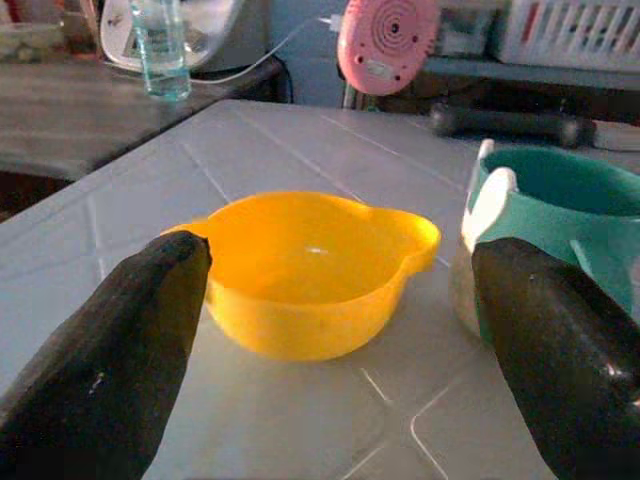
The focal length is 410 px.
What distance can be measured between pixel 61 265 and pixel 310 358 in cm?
17.9

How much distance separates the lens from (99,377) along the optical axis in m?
0.056

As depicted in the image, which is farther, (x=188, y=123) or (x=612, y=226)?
(x=188, y=123)

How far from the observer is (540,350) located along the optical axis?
7.2 cm

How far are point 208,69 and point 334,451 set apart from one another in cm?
70.5

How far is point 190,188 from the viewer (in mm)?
353

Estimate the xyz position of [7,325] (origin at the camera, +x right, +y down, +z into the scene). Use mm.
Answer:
(-161, 47, 207)

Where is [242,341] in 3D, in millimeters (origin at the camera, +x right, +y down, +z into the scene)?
(-35, 47, 178)

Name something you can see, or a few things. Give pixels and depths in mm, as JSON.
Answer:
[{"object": "yellow bowl", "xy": [306, 276], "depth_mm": 242}, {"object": "teal cup", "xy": [560, 225], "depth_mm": 155}]

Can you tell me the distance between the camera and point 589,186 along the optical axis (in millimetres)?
205

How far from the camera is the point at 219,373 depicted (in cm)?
18.8

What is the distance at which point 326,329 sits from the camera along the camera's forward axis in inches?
6.46

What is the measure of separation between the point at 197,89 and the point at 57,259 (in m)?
0.469

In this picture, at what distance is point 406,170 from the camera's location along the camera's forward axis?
0.412 metres

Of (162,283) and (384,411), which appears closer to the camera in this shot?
(162,283)

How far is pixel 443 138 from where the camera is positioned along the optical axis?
1.662 ft

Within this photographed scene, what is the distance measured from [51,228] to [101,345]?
0.927ft

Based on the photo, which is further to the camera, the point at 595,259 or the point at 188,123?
the point at 188,123
